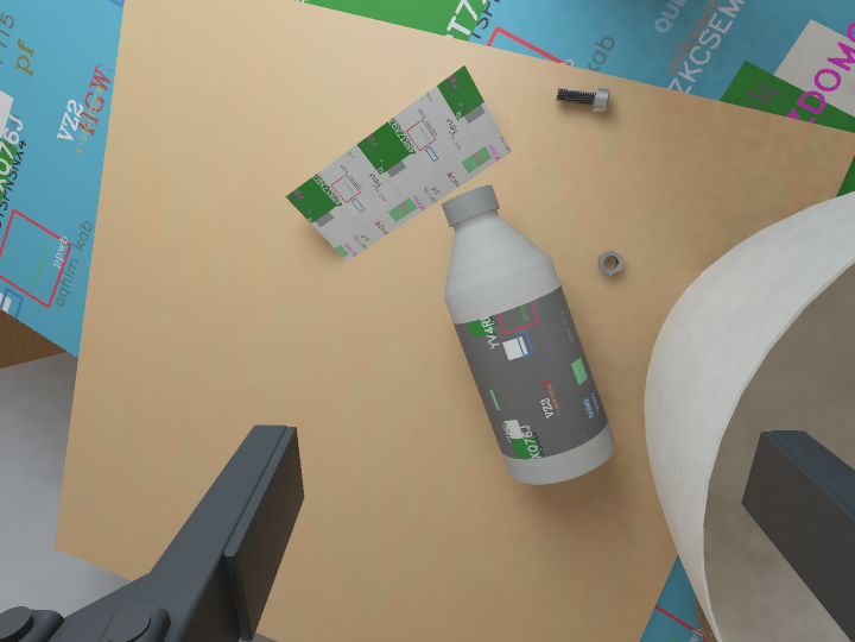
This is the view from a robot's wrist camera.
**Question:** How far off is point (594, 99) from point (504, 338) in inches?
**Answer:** 5.7 inches

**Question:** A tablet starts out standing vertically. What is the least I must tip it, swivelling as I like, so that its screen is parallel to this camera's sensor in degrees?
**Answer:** 76°

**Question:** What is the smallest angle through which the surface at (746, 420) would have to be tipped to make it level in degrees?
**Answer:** 0°

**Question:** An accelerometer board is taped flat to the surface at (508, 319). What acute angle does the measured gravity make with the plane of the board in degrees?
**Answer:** 88°

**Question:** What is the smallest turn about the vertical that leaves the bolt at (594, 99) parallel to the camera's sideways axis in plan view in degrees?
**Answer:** 10°

